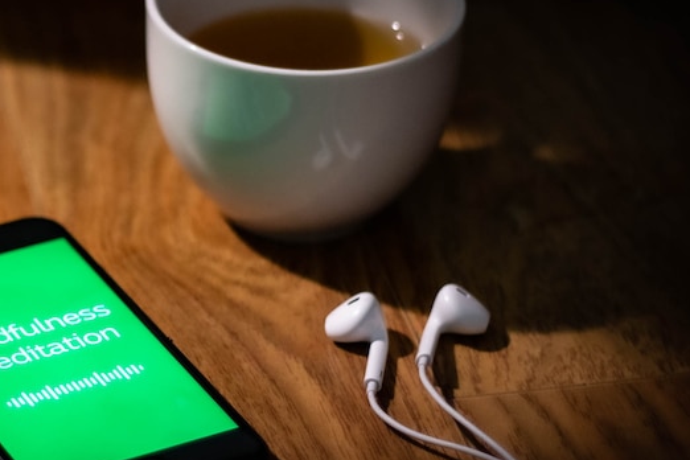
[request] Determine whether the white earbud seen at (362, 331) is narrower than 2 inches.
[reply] Yep.
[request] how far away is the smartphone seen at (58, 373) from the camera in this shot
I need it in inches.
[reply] 23.9
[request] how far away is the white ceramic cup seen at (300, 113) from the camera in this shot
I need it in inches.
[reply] 24.2
